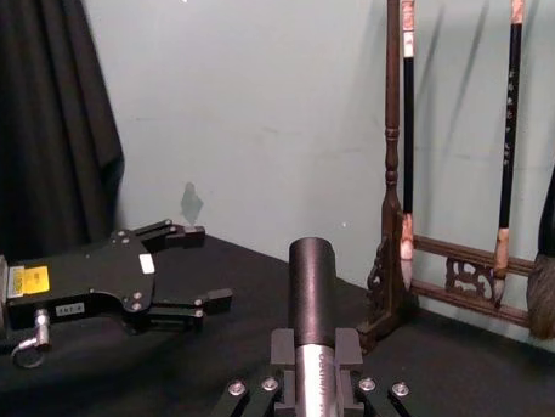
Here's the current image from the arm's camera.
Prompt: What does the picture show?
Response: A gripper holds a black and silver cylindrical object over a black-covered surface, with another robot gripper on the left and brushes hanging from a carved wooden stand on the right.

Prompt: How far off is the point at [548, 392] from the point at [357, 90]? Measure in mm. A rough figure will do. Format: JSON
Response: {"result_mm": 338}

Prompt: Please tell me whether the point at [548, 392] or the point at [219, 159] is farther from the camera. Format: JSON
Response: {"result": "point at [219, 159]"}

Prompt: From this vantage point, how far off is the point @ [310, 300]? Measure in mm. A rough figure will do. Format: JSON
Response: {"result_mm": 171}

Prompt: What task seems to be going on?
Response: Holding up a cylindrical object

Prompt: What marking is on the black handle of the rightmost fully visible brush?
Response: It has a vertical line of small, light-coloured characters.

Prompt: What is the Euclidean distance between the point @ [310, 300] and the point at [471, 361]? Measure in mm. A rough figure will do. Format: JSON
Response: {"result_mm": 323}

